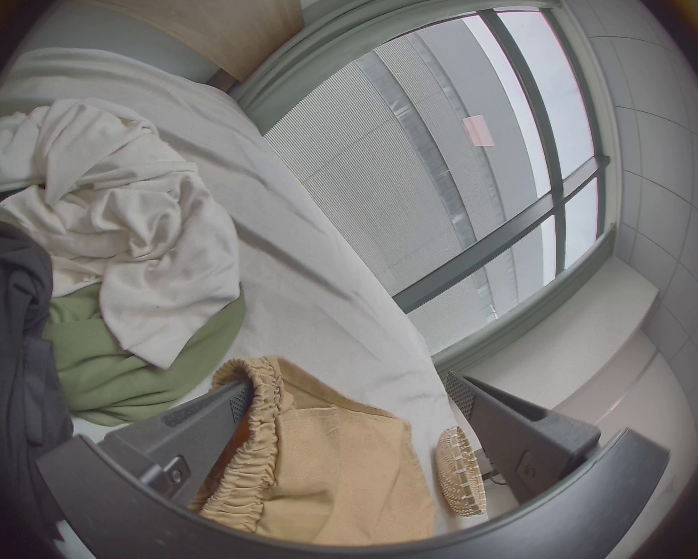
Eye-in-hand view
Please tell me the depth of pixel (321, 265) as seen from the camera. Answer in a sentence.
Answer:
The depth of pixel (321, 265) is 48.2 centimeters.
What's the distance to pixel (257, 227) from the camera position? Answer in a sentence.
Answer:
Pixel (257, 227) is at a depth of 32.0 centimeters.
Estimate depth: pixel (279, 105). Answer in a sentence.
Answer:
The z-distance from the camera to pixel (279, 105) is 66.3 centimeters.
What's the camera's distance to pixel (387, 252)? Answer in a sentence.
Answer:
The z-distance from the camera to pixel (387, 252) is 124.3 centimeters.
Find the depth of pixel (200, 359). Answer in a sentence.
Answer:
Measured from the camera, pixel (200, 359) is 13.4 centimeters away.
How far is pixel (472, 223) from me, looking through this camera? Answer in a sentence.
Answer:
Seen from the camera, pixel (472, 223) lies at a depth of 119.7 centimeters.
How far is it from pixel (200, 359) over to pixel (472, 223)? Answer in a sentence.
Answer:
The actual distance between pixel (200, 359) and pixel (472, 223) is close to 150.6 centimeters.
